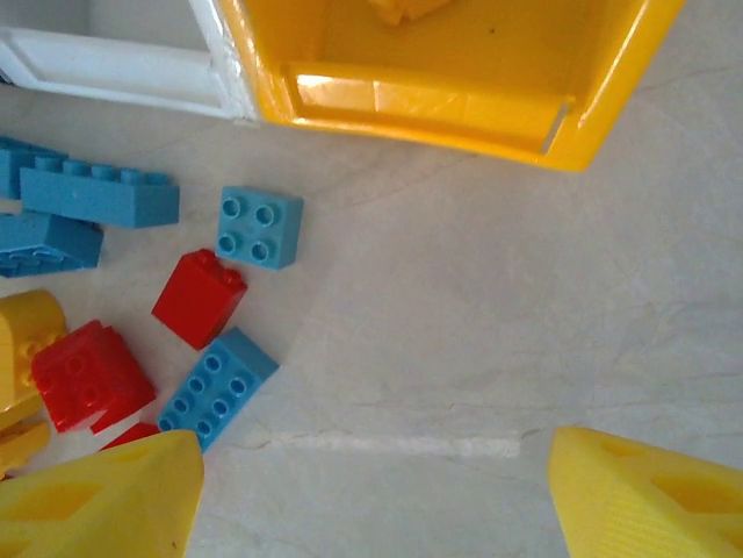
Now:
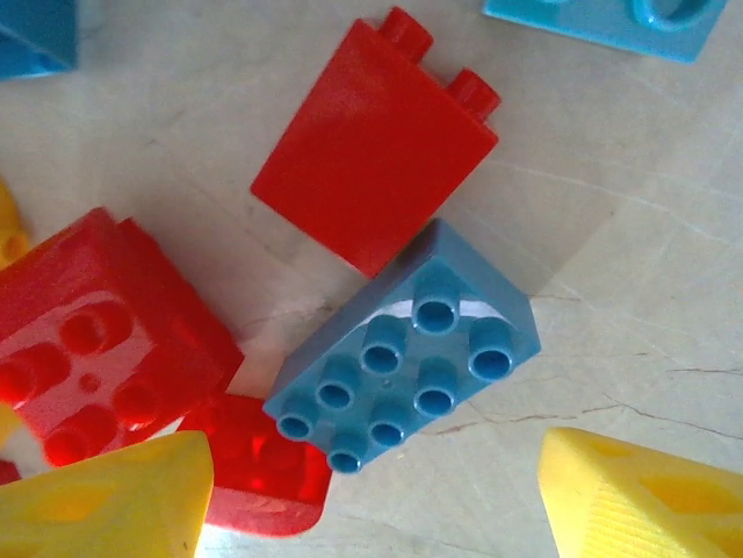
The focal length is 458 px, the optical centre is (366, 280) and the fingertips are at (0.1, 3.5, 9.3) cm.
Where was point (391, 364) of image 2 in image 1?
[200, 387]
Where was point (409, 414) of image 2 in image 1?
[211, 415]
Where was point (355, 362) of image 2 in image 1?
[190, 389]
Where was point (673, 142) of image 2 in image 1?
[315, 295]
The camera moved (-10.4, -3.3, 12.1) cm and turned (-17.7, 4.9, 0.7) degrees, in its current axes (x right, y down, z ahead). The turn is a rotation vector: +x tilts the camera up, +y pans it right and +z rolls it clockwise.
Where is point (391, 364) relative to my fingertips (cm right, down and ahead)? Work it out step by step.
Match in image 1: (200, 387)
Lens distortion: small
With the camera's turn undone = (200, 387) rotated by (17.7, -4.9, -0.7) degrees = (159, 247)
Disparity in x = 159 − 391 = -232 px
Pixels from centre = 159 − 366 = -207 px
Depth = (focal length × move right − pixels from centre × move ahead) ÷ disparity = (458 × (-10.4) − (-207) × 12.1) ÷ (-232) = (-4763.2 − (-2504.7)) ÷ (-232) = -2258.5 ÷ (-232) = 9.7 cm
Right of the camera = (x − centre x) × depth ÷ focal length = (391 − 366) × 9.7 ÷ 458 = 0.5 cm
Down from the camera = (y − centre y) × depth ÷ focal length = (364 − 280) × 9.7 ÷ 458 = 1.8 cm
From the fingertips = (right, down, depth) − fingertips = (0.5, 1.8, 9.7) − (0.1, 3.5, 9.3) = (0.4, -1.7, 0.4) cm
Between the fingers? maybe
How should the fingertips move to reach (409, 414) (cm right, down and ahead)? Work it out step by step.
Match in image 1: (211, 415)
Lens distortion: small
With the camera's turn undone = (211, 415) rotated by (17.7, -4.9, -0.7) degrees = (174, 274)
Disparity in x = 174 − 409 = -235 px
Pixels from centre = 174 − 366 = -192 px
Depth = (focal length × move right − pixels from centre × move ahead) ÷ disparity = (458 × (-10.4) − (-192) × 12.1) ÷ (-235) = (-4763.2 − (-2323.2)) ÷ (-235) = -2440 ÷ (-235) = 10.4 cm
Right of the camera = (x − centre x) × depth ÷ focal length = (409 − 366) × 10.4 ÷ 458 = 1.0 cm
Down from the camera = (y − centre y) × depth ÷ focal length = (414 − 280) × 10.4 ÷ 458 = 3.0 cm
From the fingertips = (right, down, depth) − fingertips = (1.0, 3.0, 10.4) − (0.1, 3.5, 9.3) = (0.9, -0.5, 1.1) cm
Between the fingers? maybe
